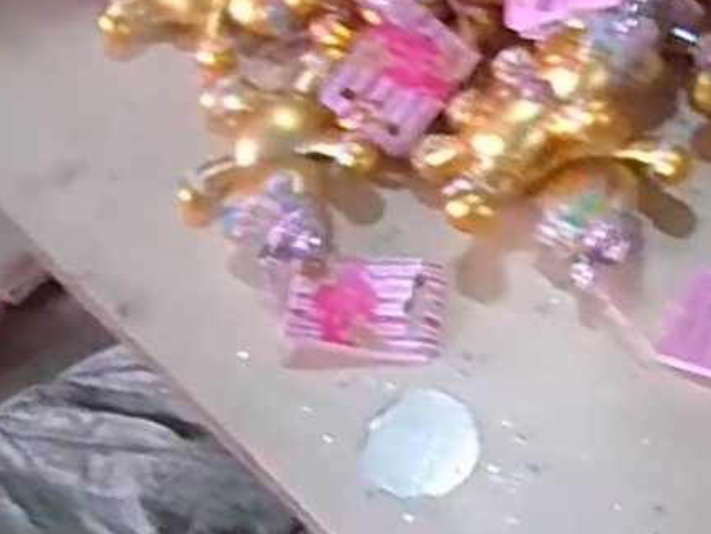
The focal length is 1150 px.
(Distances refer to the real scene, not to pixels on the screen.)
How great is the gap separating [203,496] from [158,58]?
22.5 cm

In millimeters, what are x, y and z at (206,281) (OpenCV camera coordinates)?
(-63, 6, 504)

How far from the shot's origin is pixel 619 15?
46.1cm

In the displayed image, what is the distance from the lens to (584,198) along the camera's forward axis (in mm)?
453

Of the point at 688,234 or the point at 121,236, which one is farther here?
the point at 121,236

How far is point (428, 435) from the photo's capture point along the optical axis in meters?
0.445

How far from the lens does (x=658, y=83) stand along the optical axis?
0.512 meters

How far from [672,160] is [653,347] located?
8.0 cm

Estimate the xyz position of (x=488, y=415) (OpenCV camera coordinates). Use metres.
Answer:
(0.052, 0.058, 0.447)

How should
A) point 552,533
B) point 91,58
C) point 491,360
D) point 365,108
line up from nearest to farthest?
point 552,533, point 491,360, point 365,108, point 91,58

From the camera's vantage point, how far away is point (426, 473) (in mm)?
436

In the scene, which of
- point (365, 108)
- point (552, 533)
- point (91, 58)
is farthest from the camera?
point (91, 58)

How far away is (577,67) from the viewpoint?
0.463 m

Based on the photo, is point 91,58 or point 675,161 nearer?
point 675,161

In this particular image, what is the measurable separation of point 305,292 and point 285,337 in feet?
0.071

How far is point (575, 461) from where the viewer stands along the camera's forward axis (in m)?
0.428

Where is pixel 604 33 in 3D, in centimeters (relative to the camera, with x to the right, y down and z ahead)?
(10.1, -9.5, 45.6)

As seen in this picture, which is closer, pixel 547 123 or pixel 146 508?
pixel 547 123

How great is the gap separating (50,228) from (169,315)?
0.080 m

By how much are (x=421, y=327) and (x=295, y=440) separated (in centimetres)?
6.8

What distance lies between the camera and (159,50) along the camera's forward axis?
0.594 meters

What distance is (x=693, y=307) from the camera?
44.9cm

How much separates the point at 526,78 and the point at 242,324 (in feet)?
0.514
